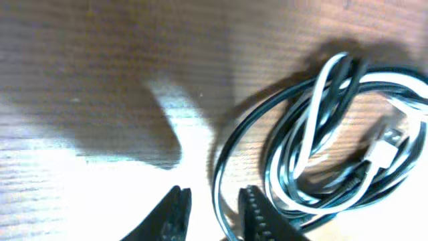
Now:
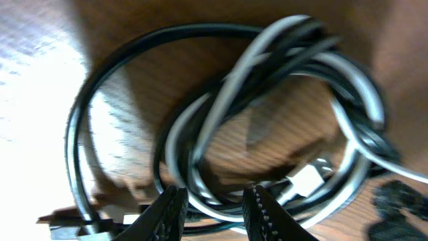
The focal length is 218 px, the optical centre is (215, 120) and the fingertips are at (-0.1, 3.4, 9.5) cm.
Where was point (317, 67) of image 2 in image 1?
[366, 85]
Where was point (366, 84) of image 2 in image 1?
[408, 78]
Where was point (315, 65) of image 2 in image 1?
[364, 85]
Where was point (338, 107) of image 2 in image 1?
[391, 99]
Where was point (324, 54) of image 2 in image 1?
[366, 75]
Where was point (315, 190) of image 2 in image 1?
[393, 159]
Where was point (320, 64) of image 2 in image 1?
[367, 83]
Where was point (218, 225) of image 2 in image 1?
[321, 219]
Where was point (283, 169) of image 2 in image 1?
[359, 152]
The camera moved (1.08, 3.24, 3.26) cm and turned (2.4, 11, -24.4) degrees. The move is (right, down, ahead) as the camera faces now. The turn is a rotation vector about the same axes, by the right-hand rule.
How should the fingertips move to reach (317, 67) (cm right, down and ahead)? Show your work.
Same point in image 1: (366, 85)
Lens distortion: small
With the camera's turn undone = (366, 85) rotated by (-2.4, -11, 24.4) degrees = (311, 148)
Disparity in y = 148 - 67 = 81 px
Pixels from centre = 148 - 120 = 28 px
Depth = (focal length * move down - pixels from centre * move ahead) / disparity = (218 * 3.24 - 28 * 3.26) / 81 = (706.32 - 91.28) / 81 = 615.04 / 81 = 7.6 cm
Right of the camera = (x - centre x) * depth / focal length = (317 - 215) * 7.6 / 218 = 3.6 cm
Down from the camera = (y - centre y) * depth / focal length = (67 - 120) * 7.6 / 218 = -1.8 cm
From the fingertips = (right, down, depth) - fingertips = (3.6, -1.8, 7.6) - (-0.1, 3.4, 9.5) = (3.7, -5.2, -1.9) cm
Between the fingers? no
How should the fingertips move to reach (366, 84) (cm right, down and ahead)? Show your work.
Same point in image 1: (408, 78)
Lens distortion: small
With the camera's turn undone = (408, 78) rotated by (-2.4, -11, 24.4) degrees = (343, 156)
Disparity in y = 156 - 84 = 72 px
Pixels from centre = 156 - 120 = 36 px
Depth = (focal length * move down - pixels from centre * move ahead) / disparity = (218 * 3.24 - 36 * 3.26) / 72 = (706.32 - 117.36) / 72 = 588.96 / 72 = 8.2 cm
Right of the camera = (x - centre x) * depth / focal length = (366 - 215) * 8.2 / 218 = 5.7 cm
Down from the camera = (y - centre y) * depth / focal length = (84 - 120) * 8.2 / 218 = -1.4 cm
From the fingertips = (right, down, depth) - fingertips = (5.7, -1.4, 8.2) - (-0.1, 3.4, 9.5) = (5.8, -4.8, -1.3) cm
Between the fingers? no
